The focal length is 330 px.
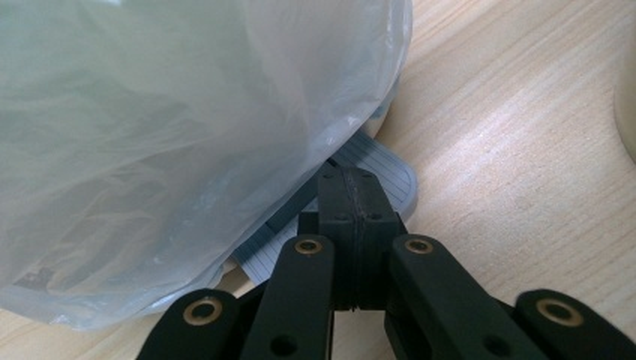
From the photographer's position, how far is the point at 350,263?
7.7 cm

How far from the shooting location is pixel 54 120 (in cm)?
4.6

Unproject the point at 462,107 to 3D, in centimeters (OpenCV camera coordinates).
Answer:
(6.2, -3.2, 14.0)

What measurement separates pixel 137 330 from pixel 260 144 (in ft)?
0.38

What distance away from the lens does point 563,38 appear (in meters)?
0.14

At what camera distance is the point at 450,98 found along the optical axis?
14.6cm

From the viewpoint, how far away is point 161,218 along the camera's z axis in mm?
85

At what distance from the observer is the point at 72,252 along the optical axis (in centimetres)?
7.7

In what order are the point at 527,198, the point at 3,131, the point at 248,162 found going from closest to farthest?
1. the point at 3,131
2. the point at 248,162
3. the point at 527,198

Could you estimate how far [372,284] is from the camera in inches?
3.07

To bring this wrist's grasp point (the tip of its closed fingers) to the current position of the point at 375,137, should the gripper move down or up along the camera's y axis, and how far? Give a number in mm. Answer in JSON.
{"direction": "up", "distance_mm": 27}

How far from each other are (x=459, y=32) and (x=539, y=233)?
115 mm

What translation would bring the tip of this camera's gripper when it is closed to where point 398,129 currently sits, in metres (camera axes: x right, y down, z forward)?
(0.027, -0.030, 0.034)

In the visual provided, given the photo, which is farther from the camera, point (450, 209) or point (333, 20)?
point (450, 209)

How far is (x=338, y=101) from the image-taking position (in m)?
0.10

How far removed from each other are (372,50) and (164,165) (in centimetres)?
6.5

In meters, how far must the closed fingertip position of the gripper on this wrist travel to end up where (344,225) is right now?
0.04

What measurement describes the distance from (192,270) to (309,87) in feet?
0.21

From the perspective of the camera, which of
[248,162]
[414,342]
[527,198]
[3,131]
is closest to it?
[3,131]

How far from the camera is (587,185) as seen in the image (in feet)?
0.34

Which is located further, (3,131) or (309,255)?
(309,255)

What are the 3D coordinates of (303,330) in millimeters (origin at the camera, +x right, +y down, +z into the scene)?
(-2, 22, 48)

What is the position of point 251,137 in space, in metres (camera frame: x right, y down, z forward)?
(-0.016, -0.010, 0.077)

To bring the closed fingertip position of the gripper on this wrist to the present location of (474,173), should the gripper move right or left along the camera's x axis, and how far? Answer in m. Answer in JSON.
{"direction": "right", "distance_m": 0.049}

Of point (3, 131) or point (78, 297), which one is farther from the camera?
point (78, 297)

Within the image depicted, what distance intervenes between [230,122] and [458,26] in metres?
0.16

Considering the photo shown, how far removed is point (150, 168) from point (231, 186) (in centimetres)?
2.4
